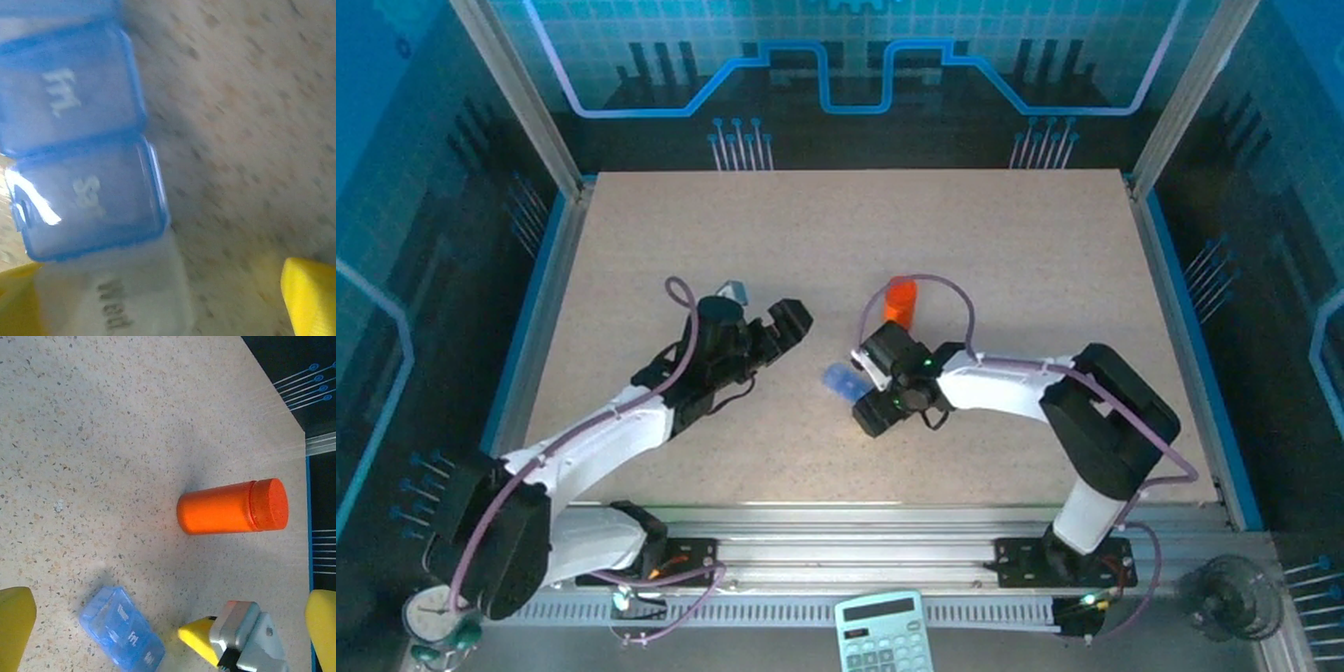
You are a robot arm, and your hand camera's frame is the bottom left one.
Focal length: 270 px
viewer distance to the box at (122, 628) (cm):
21.4
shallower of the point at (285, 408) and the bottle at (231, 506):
bottle at (231, 506)
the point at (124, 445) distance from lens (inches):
10.6
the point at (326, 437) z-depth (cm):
76.6
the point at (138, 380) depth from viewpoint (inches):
11.6
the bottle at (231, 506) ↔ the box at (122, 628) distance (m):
0.148
